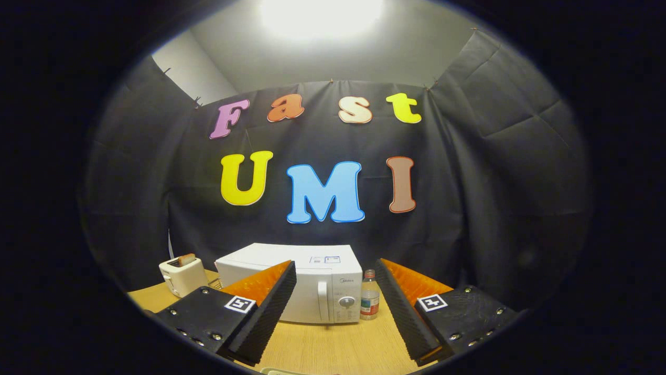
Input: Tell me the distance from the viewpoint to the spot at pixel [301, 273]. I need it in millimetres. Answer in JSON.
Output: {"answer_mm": 349}
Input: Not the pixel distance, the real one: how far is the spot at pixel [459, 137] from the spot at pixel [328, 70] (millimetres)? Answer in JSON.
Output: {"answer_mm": 1878}
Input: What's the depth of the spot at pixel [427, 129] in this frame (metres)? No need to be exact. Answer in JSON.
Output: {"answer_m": 0.79}
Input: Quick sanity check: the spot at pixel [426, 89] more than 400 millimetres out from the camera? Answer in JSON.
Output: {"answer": true}
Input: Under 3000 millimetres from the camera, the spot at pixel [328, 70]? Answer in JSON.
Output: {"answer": true}
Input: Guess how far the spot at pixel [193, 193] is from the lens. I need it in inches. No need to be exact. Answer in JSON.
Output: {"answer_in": 30}
